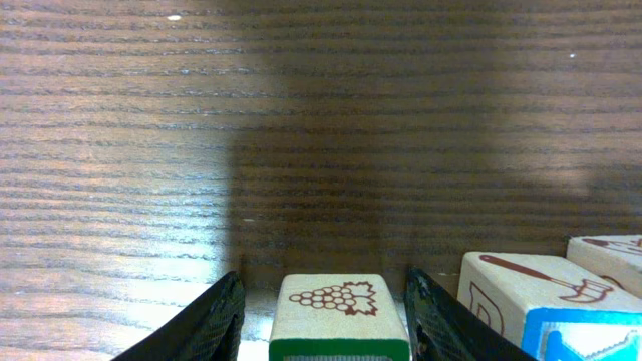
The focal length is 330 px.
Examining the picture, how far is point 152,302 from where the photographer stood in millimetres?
99

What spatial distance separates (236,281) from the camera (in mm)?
93

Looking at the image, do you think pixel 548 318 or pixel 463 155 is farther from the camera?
pixel 463 155

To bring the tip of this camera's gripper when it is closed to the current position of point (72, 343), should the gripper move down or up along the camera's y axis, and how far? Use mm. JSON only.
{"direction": "down", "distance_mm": 17}

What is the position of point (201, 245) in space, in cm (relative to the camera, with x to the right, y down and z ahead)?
(-3.5, 2.0, 9.6)

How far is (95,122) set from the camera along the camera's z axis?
0.299 ft

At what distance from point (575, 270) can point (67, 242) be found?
0.143 meters

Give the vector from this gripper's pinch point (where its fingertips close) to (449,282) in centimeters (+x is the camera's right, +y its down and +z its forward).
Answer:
(3.9, -0.4, 0.2)

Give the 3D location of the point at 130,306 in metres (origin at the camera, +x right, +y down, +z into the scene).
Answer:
(-0.058, 0.039, 0.100)

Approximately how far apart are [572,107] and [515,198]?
29mm

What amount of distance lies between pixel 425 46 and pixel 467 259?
6.0 cm

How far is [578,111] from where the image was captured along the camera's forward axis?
8.8 centimetres

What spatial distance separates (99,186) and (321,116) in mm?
67

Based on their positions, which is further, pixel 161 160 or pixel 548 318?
pixel 161 160

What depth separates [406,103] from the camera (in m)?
0.089

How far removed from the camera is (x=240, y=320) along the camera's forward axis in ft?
0.317

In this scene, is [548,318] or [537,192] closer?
[548,318]

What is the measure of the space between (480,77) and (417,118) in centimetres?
2.0

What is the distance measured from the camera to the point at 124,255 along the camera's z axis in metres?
0.097

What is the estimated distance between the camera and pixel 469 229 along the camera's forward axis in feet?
0.308

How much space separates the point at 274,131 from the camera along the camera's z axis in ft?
0.298

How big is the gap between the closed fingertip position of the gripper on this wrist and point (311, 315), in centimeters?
2.0

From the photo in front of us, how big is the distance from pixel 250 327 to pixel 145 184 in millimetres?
53

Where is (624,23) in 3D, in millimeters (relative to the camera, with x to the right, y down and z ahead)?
(80, -41, 85)

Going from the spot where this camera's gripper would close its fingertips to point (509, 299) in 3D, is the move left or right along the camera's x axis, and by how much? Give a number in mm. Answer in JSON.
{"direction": "right", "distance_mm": 43}
